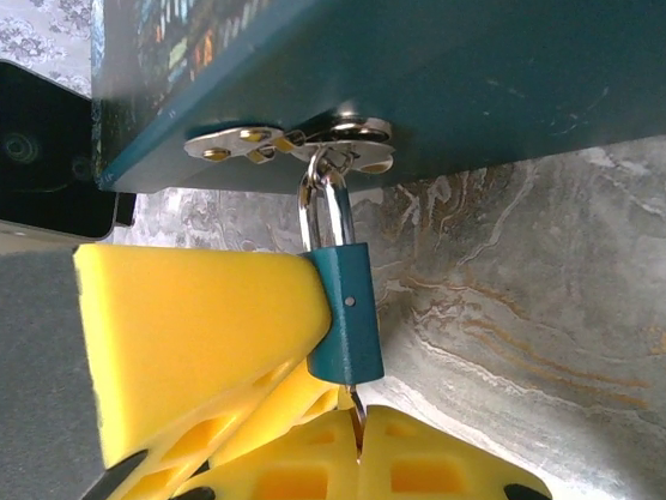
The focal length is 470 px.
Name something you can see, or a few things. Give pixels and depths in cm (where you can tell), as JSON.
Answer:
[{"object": "painted box", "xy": [471, 52]}, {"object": "key", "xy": [357, 409], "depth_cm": 9.0}, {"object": "small blue padlock", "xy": [345, 317], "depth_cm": 8.6}]

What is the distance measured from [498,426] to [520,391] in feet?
0.037

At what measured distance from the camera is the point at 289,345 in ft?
0.260

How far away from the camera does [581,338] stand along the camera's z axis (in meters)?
0.091

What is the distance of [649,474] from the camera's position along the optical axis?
80 millimetres

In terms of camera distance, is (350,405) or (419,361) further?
(419,361)

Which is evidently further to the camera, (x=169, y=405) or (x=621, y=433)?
(x=621, y=433)

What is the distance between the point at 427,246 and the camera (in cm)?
12.8

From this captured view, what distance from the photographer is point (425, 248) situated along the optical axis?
5.07 inches

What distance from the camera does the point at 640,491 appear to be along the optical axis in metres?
0.082

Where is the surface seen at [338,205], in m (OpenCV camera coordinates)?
(0.001, -0.008, 0.089)

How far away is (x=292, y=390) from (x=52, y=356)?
0.048 metres

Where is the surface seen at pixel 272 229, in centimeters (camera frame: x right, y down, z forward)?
(-2.7, -0.9, 20.9)

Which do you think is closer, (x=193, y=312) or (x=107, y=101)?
(x=193, y=312)

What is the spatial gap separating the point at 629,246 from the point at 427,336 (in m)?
0.058

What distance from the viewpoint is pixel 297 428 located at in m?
0.082

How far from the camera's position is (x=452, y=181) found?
120mm

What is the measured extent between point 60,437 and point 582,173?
10.4 centimetres
